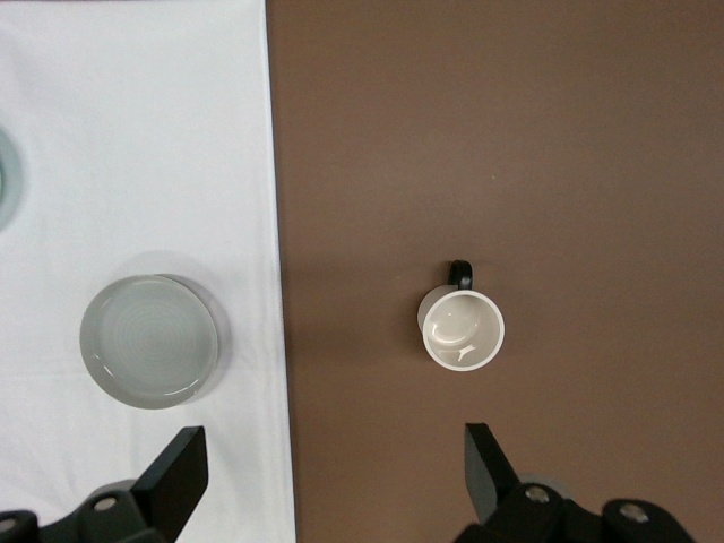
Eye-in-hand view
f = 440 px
<question>Find out if the spot at (447, 488) is farther than 100 centimetres from the camera
Return JSON.</question>
<answer>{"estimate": false}</answer>
<question>Guess how far the white mug at (465, 328) is from the lens. Give it in cm. Return JSON.</question>
<answer>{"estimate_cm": 59.2}</answer>
<question>So how far away from us is the spot at (672, 75) in this picture, in cm? Return JSON.</question>
<answer>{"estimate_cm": 55.5}</answer>
<question>Work out how far the spot at (705, 53) is from the camera's viewpoint. Give it in cm. Return JSON.</question>
<answer>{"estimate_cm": 55.2}</answer>
<question>Camera-to-spot at (535, 284) range, in cm? Return JSON.</question>
<answer>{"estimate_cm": 58.9}</answer>
<question>Need depth of the spot at (496, 154) from the camera. Give it in cm. Return JSON.</question>
<answer>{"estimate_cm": 56.9}</answer>
<question>Find the distance between the spot at (93, 363) and the camera. Give it in cm. Return JSON.</question>
<answer>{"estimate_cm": 58.9}</answer>
<question>Would you say the spot at (36, 136) sits under 90 centimetres away from the camera? Return JSON.</question>
<answer>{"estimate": true}</answer>
